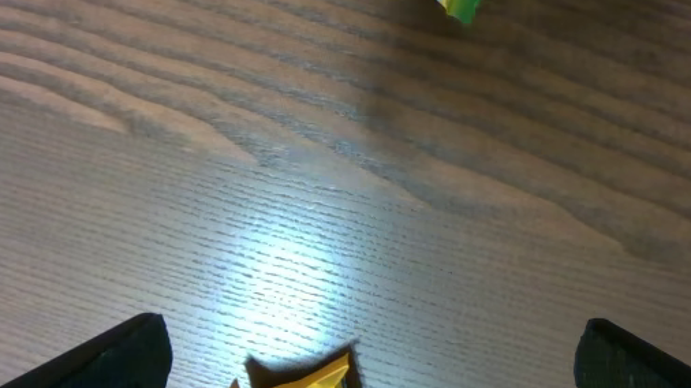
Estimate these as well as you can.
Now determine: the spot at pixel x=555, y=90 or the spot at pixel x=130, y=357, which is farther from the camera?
the spot at pixel x=555, y=90
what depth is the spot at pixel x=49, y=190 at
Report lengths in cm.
approx. 21.1 centimeters
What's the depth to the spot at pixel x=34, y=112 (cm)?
approx. 20.4 centimeters
